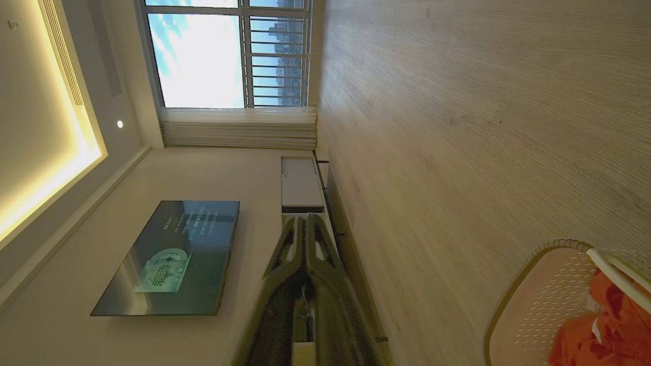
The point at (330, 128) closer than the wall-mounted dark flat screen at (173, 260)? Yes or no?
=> No
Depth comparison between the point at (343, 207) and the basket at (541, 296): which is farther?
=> point at (343, 207)
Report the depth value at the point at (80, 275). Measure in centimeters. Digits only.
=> 198.1
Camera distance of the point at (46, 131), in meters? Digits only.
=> 2.599
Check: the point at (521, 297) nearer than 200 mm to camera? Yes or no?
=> No
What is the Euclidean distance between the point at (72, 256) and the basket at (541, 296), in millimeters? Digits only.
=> 2865
